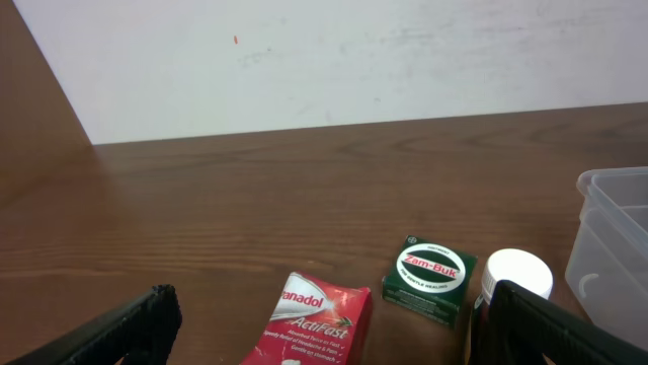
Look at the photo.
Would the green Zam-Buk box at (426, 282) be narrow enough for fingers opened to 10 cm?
yes
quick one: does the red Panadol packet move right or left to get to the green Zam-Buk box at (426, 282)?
right
